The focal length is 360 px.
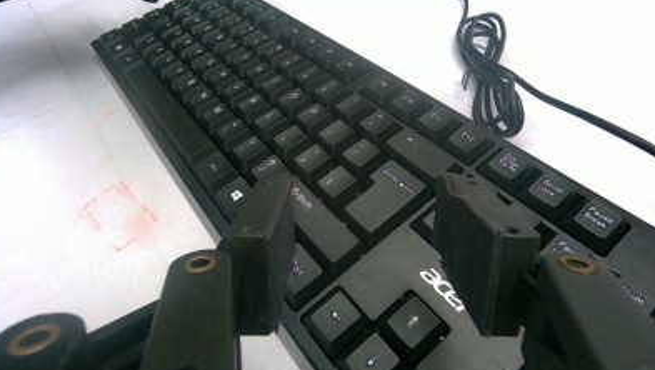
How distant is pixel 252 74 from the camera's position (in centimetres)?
22.2

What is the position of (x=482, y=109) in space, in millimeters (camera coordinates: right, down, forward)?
(90, -44, 208)

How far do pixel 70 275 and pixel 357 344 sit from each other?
0.144 meters

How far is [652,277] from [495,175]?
0.062 meters

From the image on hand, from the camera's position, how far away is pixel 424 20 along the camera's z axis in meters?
0.276

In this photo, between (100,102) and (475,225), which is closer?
(475,225)

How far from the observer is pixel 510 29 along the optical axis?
0.258 meters

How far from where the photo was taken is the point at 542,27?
25.6 centimetres

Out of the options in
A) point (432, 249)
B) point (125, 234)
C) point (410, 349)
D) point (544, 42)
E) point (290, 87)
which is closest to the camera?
point (410, 349)

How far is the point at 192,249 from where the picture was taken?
177 mm

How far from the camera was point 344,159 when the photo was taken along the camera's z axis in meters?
0.170

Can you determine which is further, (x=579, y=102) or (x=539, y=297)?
(x=579, y=102)

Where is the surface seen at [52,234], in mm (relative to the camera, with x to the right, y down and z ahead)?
(-146, 26, 193)

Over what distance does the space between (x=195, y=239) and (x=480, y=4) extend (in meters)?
0.273

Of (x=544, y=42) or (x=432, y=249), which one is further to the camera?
(x=544, y=42)

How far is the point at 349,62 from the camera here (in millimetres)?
214

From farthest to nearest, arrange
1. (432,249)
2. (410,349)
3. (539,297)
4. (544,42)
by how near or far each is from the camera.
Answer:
(544,42), (432,249), (410,349), (539,297)

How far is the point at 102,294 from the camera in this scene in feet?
0.550

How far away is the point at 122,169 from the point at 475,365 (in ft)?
0.685

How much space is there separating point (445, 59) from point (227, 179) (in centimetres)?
16.8

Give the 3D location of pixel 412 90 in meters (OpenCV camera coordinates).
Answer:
(0.046, -0.051, 0.195)

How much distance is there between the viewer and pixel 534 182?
0.492 feet

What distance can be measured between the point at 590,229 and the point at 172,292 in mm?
143
